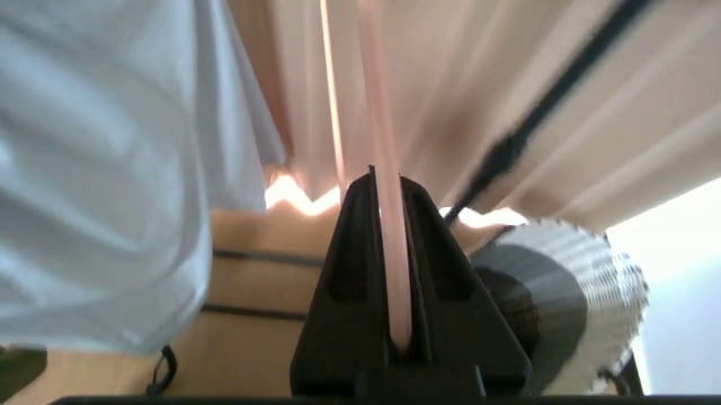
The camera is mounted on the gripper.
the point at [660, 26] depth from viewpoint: 57 cm
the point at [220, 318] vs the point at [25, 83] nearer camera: the point at [25, 83]
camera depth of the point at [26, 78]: 26 cm
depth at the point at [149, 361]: 90 cm
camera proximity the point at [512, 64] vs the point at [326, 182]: the point at [512, 64]
